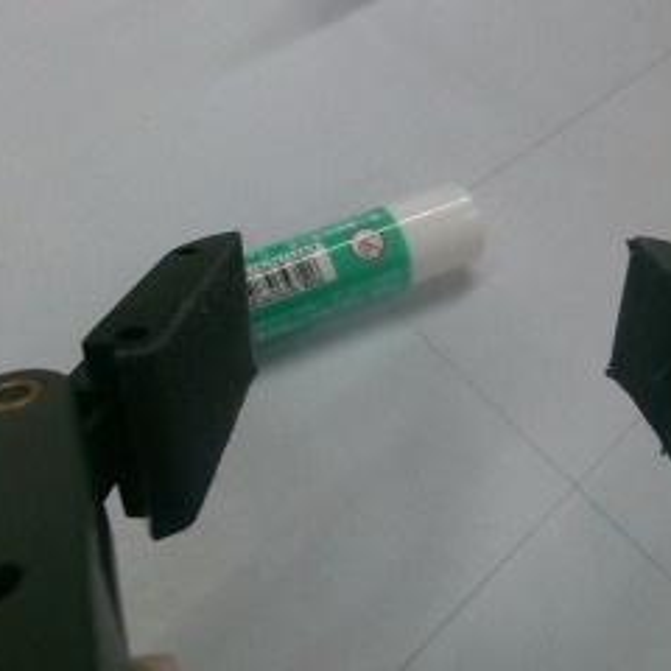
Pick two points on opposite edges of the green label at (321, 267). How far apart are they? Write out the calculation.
Actual span ≈ 2.3 cm
Endpoints: (308, 233), (338, 312)
Span in pixels = √((338 − 308)² + (312 − 233)²) = 85 px
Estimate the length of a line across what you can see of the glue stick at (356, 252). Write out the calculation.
Actual span ≈ 2.3 cm
Endpoints: (345, 222), (375, 300)
Span in pixels = √((375 − 345)² + (300 − 222)²) = 84 px
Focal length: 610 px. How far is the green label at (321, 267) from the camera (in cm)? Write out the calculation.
Depth = focal length × actual span / span in pixels = 610 × 2.3 / 85 = 16.5 cm
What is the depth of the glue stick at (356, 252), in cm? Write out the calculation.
Depth = focal length × actual span / span in pixels = 610 × 2.3 / 84 = 16.7 cm
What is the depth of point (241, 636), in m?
0.139
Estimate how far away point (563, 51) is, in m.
0.255
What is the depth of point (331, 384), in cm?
17.2
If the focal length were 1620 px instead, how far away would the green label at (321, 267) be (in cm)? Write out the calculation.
Depth = focal length × actual span / span in pixels = 1620 × 2.3 / 85 = 43.8 cm
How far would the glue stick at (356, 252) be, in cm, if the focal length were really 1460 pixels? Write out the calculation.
Depth = focal length × actual span / span in pixels = 1460 × 2.3 / 84 = 40.0 cm
